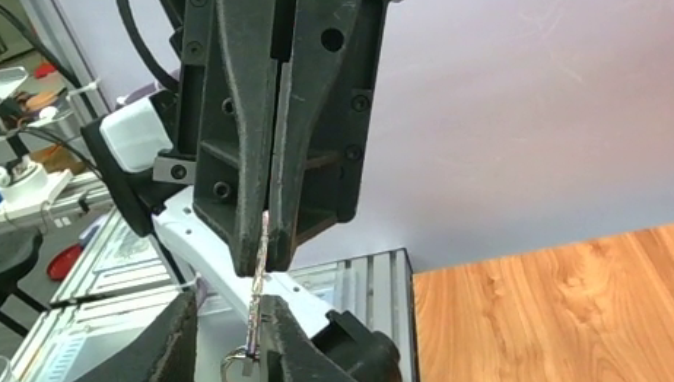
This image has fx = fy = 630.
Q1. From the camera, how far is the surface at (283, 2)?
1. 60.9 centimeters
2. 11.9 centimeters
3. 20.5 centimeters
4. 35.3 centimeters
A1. 3. 20.5 centimeters

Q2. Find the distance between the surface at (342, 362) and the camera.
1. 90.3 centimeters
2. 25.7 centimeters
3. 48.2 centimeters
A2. 3. 48.2 centimeters

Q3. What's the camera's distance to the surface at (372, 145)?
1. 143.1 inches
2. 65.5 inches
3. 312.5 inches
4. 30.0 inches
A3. 4. 30.0 inches

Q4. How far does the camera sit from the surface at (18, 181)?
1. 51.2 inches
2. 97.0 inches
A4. 1. 51.2 inches

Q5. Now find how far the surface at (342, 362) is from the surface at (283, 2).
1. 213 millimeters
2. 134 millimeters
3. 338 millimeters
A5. 3. 338 millimeters

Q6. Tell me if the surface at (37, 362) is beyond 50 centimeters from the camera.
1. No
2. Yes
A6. 2. Yes

